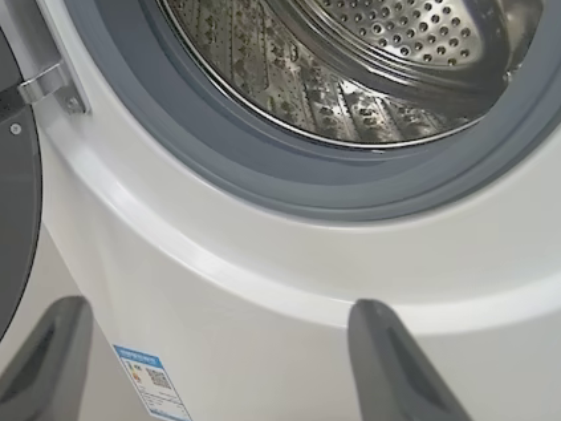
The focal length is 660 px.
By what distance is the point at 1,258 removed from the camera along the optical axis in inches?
17.23

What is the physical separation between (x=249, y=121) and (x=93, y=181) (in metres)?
0.126

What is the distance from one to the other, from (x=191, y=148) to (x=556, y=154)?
214 mm

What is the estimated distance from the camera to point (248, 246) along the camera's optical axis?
1.496 feet

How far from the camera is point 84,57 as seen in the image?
0.423 meters

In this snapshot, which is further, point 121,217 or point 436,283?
point 121,217

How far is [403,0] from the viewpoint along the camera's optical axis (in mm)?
626

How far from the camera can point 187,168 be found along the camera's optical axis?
0.438m

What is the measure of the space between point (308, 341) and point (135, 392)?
327 millimetres

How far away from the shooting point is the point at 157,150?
1.447 feet

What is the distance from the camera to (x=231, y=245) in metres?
0.464

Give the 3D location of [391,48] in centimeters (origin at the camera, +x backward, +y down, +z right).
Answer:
(-65.2, -15.7, 10.5)

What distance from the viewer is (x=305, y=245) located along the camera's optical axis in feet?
1.427

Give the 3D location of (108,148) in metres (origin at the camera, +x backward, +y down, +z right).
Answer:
(-0.462, -0.045, -0.127)

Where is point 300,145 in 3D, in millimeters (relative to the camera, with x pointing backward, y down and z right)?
(-428, -42, 11)

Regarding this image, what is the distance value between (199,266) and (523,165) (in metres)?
0.233

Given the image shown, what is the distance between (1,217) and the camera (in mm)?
431

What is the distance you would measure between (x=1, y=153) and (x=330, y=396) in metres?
0.293

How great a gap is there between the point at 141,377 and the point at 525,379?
0.373 metres

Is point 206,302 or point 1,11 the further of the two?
point 206,302
